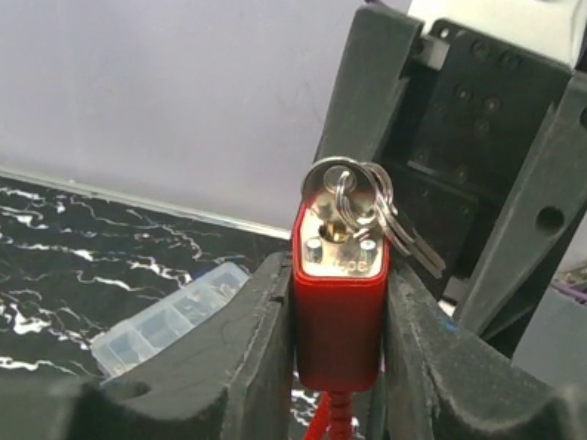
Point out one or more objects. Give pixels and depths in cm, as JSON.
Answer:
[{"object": "red padlock", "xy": [339, 306], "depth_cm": 11.9}]

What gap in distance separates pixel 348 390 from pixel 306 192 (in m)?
0.04

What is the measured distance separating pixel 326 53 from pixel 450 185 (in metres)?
0.61

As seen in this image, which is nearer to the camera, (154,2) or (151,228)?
(154,2)

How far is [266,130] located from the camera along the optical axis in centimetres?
88.7

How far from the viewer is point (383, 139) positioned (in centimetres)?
19.7

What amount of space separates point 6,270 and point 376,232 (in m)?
0.81

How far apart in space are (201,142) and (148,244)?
0.528 ft

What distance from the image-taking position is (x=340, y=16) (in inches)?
29.77

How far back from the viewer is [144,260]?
876 mm

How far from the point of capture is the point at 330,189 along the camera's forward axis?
12.4cm

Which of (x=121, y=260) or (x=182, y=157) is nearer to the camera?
(x=121, y=260)

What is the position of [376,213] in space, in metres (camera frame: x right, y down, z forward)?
(0.016, -0.001, 0.123)

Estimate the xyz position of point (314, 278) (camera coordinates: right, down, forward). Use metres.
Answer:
(0.004, 0.010, 0.117)

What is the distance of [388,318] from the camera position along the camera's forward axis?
0.12 metres

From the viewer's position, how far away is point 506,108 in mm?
199

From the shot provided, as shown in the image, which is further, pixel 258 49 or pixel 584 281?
pixel 584 281

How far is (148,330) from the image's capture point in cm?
75.2
